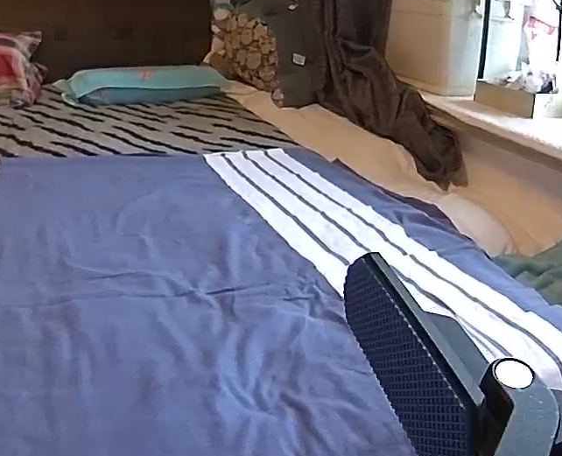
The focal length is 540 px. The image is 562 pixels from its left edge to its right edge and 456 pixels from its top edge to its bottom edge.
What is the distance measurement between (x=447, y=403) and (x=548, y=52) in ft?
6.012

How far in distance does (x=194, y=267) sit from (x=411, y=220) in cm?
39.9

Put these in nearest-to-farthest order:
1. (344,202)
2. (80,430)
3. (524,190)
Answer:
(80,430) < (344,202) < (524,190)

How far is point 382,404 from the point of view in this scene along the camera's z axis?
0.482 meters

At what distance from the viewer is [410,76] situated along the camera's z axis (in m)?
1.497

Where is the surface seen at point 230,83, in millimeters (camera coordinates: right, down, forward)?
(-179, -527, 1929)

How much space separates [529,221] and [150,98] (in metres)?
1.237

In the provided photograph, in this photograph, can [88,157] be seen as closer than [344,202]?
No

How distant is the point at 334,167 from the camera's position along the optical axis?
3.887 ft

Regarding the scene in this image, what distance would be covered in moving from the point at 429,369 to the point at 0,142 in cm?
131.4

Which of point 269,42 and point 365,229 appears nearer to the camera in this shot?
point 365,229

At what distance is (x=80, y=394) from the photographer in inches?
17.32

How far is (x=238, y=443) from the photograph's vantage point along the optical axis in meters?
0.425

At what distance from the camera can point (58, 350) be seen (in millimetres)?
493

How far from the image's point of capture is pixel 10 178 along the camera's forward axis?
36.73 inches

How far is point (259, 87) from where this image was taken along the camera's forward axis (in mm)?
1892

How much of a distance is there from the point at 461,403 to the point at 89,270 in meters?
0.639

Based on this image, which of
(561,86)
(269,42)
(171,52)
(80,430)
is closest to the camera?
(80,430)

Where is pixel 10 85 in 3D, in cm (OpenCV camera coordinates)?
(-85.7, -44.6, 152.6)

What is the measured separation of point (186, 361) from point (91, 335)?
0.104 metres

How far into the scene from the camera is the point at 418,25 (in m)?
1.432

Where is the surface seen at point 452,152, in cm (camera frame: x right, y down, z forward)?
(42.9, -16.4, 128.4)

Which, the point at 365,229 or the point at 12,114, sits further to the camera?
the point at 12,114
